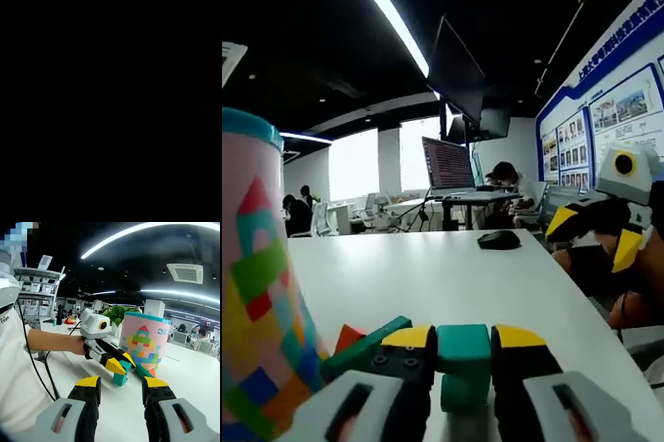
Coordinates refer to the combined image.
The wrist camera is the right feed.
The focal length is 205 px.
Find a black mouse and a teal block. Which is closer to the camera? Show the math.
Black mouse: at (499, 239), depth ≈ 45.6 cm
Teal block: at (465, 363), depth ≈ 8.8 cm
Compare the depths: 8.8 < 45.6
Closer to the camera: teal block
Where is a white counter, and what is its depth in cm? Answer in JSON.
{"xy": [454, 273], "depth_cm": 34.7}
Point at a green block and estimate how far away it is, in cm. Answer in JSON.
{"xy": [364, 344], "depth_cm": 13.8}
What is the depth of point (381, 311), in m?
0.24
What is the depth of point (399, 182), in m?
4.60
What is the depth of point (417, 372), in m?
0.07
